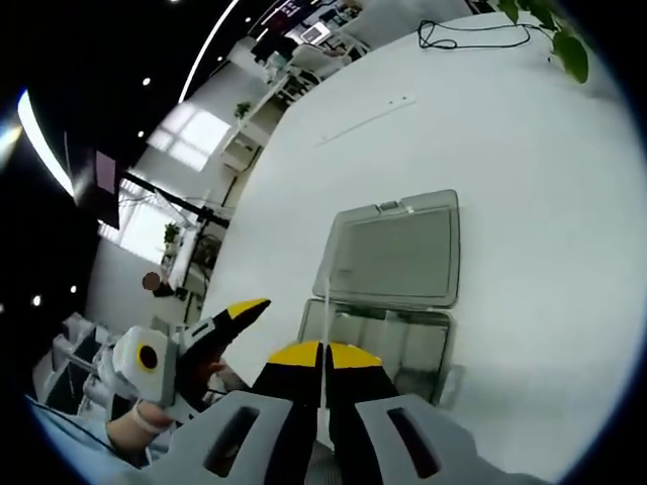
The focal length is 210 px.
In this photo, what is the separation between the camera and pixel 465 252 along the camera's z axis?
179 mm

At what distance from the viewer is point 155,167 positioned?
131.37 inches

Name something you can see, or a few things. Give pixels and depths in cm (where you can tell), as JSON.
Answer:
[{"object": "divider", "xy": [326, 319]}, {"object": "box", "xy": [405, 337], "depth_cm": 18.9}]

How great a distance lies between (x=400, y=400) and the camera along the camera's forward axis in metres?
0.058

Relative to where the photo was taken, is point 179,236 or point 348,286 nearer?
point 348,286

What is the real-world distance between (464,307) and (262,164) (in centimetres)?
84.9

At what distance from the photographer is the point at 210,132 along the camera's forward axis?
404.6cm

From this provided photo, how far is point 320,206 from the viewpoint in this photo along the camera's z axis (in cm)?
38.2

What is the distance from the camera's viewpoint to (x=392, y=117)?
339mm

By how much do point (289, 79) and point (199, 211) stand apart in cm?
342.3

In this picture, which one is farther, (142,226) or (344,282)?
(142,226)

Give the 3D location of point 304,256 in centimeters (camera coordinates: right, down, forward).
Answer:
(-3.3, 1.5, 35.9)

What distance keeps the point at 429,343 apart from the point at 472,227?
0.403ft

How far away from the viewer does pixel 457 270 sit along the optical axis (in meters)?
0.147

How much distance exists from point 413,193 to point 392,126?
16.9cm

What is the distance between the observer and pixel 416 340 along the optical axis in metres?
0.181

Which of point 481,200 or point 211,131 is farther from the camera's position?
point 211,131

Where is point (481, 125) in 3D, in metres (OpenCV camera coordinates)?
(0.216, -0.167, 0.199)
